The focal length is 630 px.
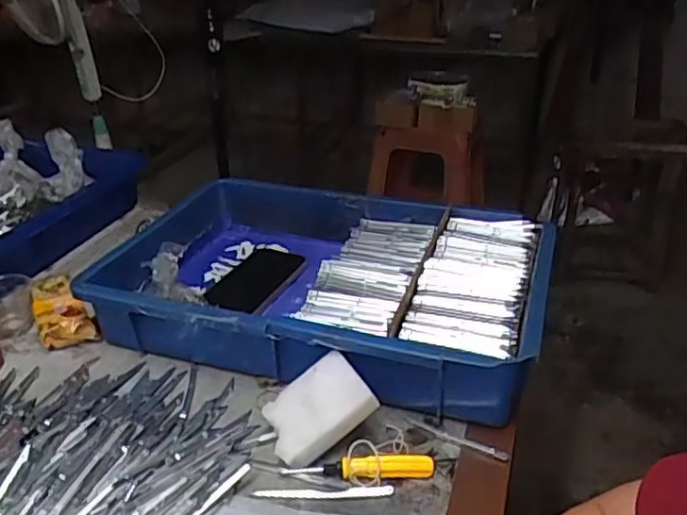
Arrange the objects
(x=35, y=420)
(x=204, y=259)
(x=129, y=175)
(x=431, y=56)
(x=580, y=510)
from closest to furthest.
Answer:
(x=580, y=510) → (x=35, y=420) → (x=204, y=259) → (x=129, y=175) → (x=431, y=56)

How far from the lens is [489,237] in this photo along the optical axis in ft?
2.16

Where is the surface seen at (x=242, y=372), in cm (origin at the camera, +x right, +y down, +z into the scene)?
(-9.4, 10.7, 58.9)

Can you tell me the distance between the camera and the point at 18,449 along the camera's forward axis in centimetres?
47.2

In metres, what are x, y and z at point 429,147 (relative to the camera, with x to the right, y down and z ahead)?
(0.229, -0.292, 1.672)

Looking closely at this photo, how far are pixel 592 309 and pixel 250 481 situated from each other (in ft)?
4.50

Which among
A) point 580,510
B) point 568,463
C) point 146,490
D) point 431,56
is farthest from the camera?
point 431,56

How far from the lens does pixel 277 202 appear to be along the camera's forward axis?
2.507ft

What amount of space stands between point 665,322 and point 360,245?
1.34 m

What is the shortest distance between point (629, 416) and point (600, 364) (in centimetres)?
20.8

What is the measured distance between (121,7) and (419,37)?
3.195 ft

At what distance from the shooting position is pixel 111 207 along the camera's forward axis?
898 millimetres

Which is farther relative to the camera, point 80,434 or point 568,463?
point 568,463

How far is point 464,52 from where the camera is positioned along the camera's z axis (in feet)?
4.94

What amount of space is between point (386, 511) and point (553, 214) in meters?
1.45

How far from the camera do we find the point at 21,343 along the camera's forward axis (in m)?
0.63

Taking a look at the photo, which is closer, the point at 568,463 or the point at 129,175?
the point at 129,175

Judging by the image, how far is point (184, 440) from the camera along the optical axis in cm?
49.5

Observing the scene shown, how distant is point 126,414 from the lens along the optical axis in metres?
0.53

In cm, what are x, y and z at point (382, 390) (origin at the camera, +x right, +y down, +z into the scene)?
(3.2, 11.0, 52.2)

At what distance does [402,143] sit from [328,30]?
1.437 ft

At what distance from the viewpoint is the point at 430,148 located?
167.3cm

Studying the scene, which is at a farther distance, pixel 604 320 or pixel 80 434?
pixel 604 320
